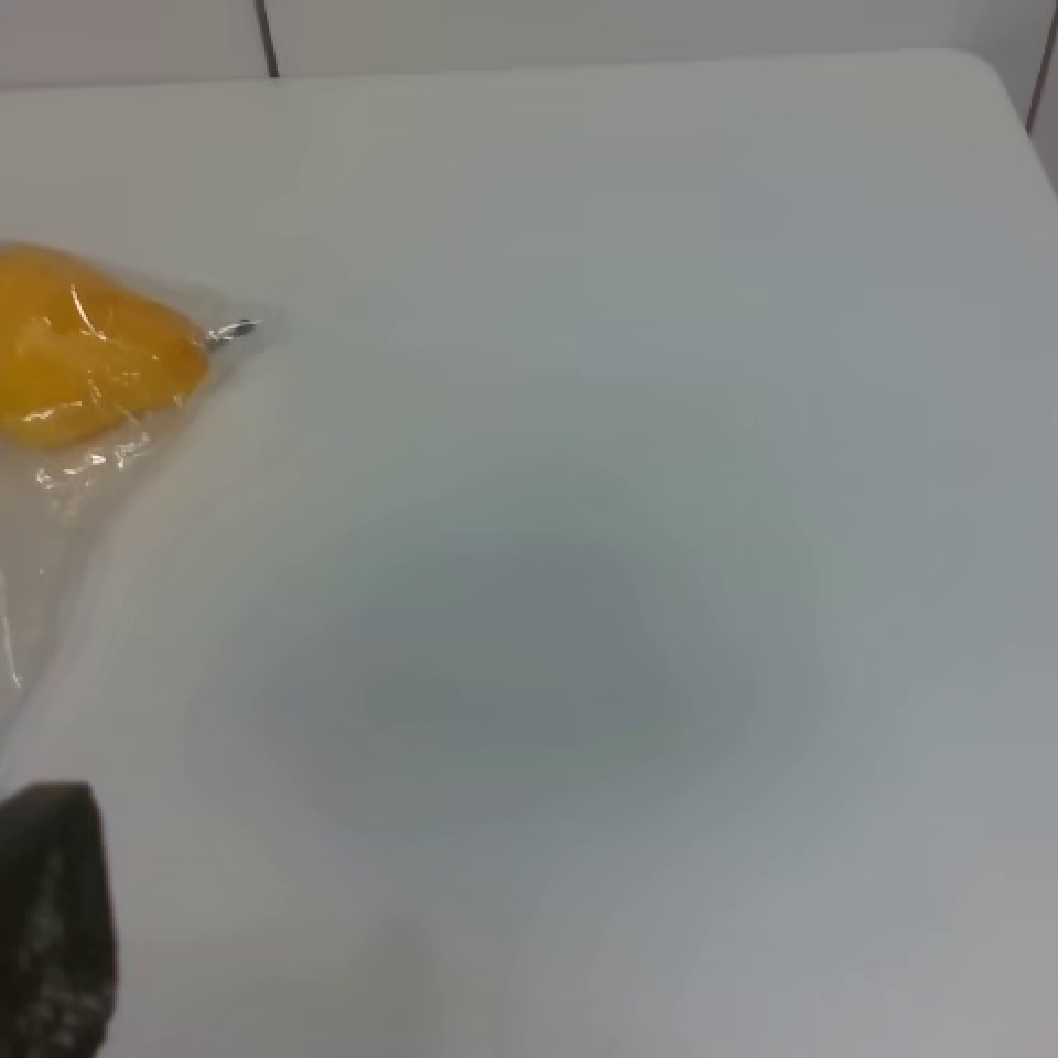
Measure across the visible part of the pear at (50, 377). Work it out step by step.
True span ≈ 6.9 cm
Endpoints: (17, 439), (106, 274)
Apparent span = √((106 − 17)² + (439 − 274)²) = 187 px
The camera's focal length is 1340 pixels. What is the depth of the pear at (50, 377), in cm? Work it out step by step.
Distance from the camera = focal length × true span / apparent span = 1340 × 6.9 / 187 = 49.4 cm
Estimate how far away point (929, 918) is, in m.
0.365
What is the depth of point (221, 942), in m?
0.361
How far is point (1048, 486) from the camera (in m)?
0.466
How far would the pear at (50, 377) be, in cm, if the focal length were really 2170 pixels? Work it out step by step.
Distance from the camera = focal length × true span / apparent span = 2170 × 6.9 / 187 = 80.1 cm
